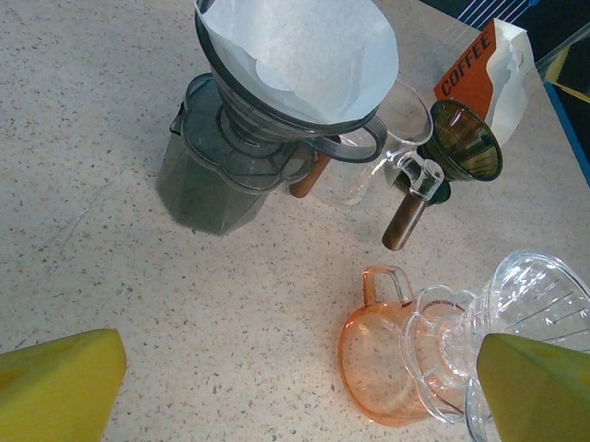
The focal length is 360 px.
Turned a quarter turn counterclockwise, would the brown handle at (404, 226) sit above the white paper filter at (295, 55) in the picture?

yes

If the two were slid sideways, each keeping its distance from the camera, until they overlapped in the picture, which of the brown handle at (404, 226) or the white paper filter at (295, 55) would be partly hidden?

the brown handle

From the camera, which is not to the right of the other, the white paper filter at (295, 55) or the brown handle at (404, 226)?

the white paper filter

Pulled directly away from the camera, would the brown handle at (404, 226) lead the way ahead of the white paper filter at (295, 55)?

yes

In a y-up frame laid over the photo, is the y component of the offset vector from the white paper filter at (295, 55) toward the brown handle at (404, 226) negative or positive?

negative

